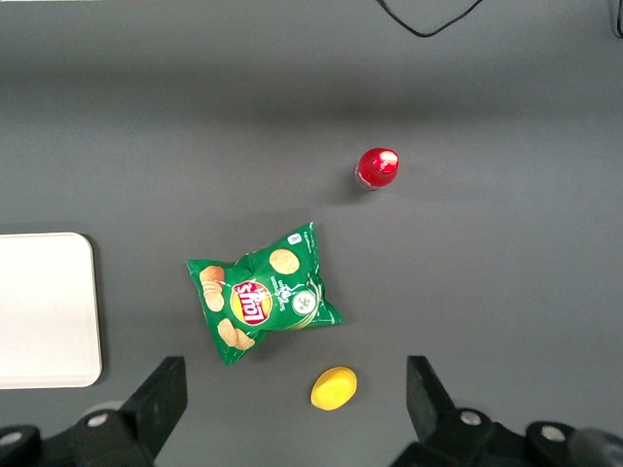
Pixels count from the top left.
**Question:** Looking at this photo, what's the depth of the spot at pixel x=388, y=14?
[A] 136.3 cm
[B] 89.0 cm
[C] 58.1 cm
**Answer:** [C] 58.1 cm

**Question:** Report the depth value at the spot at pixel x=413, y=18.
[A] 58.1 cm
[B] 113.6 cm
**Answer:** [A] 58.1 cm

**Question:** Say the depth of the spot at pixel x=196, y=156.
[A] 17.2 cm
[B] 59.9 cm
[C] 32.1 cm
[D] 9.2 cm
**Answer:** [B] 59.9 cm

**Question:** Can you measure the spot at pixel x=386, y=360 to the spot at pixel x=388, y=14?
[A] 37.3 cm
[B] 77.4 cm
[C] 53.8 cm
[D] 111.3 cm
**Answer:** [C] 53.8 cm

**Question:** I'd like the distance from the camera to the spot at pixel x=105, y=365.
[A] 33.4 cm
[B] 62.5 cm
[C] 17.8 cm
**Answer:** [B] 62.5 cm

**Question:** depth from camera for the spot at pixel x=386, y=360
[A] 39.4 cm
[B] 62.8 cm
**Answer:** [B] 62.8 cm

